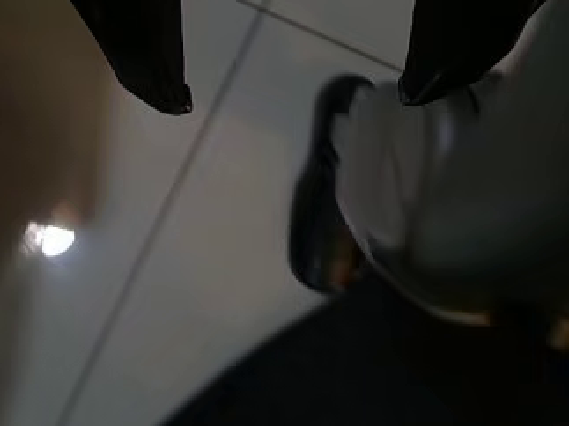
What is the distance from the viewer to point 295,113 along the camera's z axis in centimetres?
59.4

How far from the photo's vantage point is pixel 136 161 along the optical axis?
1.885 ft

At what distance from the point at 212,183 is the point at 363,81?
15.6 centimetres

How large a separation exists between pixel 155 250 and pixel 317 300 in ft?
0.456

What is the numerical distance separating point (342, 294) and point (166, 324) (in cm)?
14.5

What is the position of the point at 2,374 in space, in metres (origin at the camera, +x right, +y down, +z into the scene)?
(-0.225, 0.129, 0.546)

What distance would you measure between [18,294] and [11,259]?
29 millimetres

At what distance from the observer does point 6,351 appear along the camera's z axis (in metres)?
0.548

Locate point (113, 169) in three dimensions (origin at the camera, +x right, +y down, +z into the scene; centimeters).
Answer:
(-14.3, -3.6, 57.2)

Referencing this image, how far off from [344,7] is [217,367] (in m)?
0.325

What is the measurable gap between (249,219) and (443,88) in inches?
18.79

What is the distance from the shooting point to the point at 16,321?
0.551 meters

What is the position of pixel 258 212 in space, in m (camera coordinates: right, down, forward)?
(-0.023, -0.001, 0.581)

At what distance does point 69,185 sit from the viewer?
22.31 inches

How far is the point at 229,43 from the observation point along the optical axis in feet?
1.947

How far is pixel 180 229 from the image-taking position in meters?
0.574

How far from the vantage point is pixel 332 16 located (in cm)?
60.6

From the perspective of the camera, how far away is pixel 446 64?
10.0 cm
